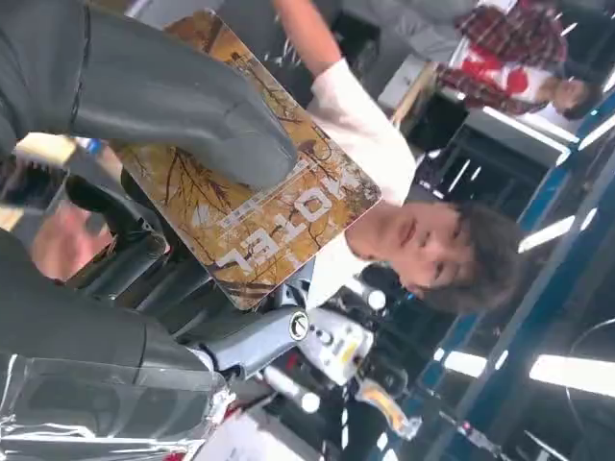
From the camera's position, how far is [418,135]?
312.1 cm

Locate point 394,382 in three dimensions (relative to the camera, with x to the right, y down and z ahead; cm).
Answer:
(39.6, 70.4, 194.2)

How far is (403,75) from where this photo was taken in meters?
2.74

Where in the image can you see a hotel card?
(255, 206)

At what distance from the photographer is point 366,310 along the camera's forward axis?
1985mm

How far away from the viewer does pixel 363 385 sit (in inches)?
71.31

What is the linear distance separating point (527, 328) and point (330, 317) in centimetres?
249.0

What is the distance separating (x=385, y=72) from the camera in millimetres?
2730

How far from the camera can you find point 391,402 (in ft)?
5.79

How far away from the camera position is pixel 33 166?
1.645 ft

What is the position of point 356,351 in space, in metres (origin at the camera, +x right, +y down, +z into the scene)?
(0.213, 0.542, 1.879)

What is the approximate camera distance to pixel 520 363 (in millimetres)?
3595
